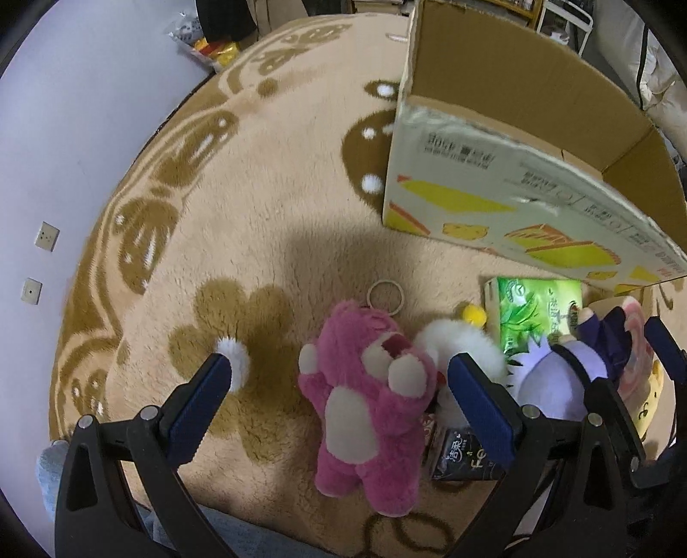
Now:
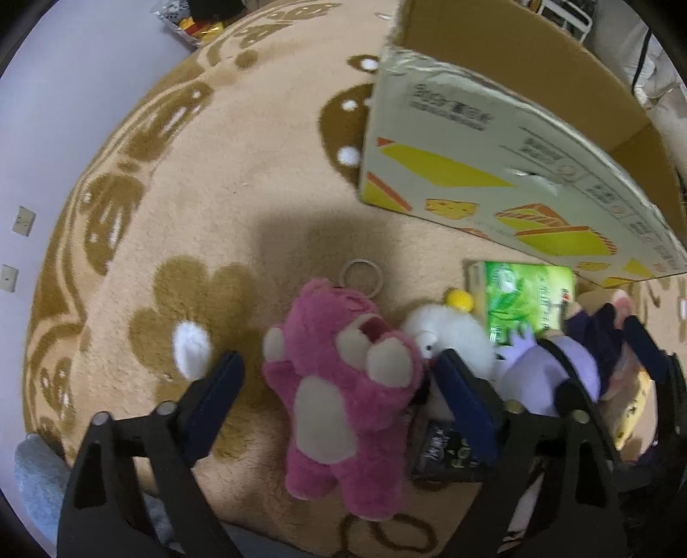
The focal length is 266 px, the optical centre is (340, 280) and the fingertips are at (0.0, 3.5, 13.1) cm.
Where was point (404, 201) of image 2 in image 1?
[423, 226]
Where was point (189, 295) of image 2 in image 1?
[229, 313]
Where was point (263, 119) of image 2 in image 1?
[289, 148]
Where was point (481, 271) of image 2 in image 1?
[494, 287]
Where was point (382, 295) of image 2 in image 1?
[404, 312]
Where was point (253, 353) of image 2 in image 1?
[289, 366]
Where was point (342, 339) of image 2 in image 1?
[367, 354]
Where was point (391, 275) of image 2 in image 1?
[412, 293]
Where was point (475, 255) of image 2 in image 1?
[490, 271]
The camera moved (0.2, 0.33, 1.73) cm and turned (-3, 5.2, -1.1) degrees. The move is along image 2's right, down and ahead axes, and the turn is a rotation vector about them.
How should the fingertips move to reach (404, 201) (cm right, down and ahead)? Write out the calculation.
In image 1: (423, 226)
Lens distortion: too large to triangulate
Depth ≈ 13.9 cm
Right of the camera ≈ 3.6 cm
Down from the camera ≈ -4.3 cm
Offset = (right, down, depth) - fingertips = (3.6, -4.3, 13.9) - (0.0, 3.5, 13.1) = (3.6, -7.8, 0.8) cm
Between the fingers? no
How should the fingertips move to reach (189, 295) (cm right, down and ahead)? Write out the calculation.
In image 1: (229, 313)
Lens distortion: too large to triangulate
Depth ≈ 14.7 cm
Right of the camera ≈ -9.4 cm
Down from the camera ≈ 1.0 cm
Offset = (right, down, depth) - fingertips = (-9.4, 1.0, 14.7) - (0.0, 3.5, 13.1) = (-9.4, -2.5, 1.6) cm
Between the fingers? no
